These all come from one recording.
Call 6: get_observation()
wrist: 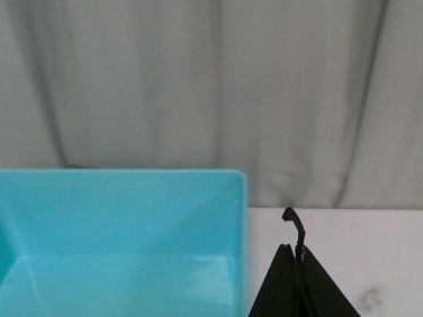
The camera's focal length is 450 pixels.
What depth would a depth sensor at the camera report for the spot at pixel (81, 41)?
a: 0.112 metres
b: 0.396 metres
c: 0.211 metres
b
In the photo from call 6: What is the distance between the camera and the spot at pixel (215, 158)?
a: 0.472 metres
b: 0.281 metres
a
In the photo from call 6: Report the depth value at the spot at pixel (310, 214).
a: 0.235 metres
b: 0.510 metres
b
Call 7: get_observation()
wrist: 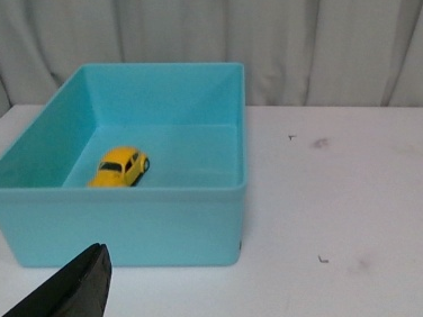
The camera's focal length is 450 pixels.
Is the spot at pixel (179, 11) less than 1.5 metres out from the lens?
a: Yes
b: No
a
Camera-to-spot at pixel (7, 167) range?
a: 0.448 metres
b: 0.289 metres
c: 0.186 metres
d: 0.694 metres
a
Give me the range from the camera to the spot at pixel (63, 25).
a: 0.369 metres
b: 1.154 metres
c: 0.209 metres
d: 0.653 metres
d
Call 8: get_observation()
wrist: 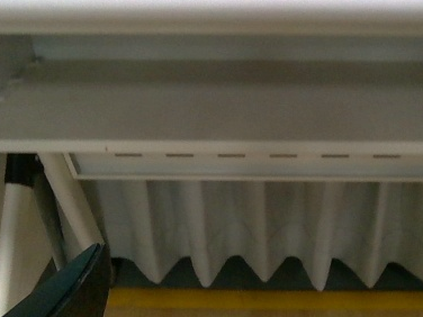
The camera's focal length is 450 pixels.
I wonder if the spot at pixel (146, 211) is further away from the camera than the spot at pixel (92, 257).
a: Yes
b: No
a
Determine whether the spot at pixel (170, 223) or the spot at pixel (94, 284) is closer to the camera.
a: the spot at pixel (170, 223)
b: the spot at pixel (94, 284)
b
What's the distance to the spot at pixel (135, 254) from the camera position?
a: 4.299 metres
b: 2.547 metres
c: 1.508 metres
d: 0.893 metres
d
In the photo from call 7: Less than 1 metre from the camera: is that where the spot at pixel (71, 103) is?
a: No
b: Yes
b
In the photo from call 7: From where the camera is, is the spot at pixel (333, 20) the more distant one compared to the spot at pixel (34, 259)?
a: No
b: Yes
b
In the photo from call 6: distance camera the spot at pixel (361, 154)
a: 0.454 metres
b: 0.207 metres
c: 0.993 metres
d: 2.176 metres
a
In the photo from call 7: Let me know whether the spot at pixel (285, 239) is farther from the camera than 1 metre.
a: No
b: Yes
a
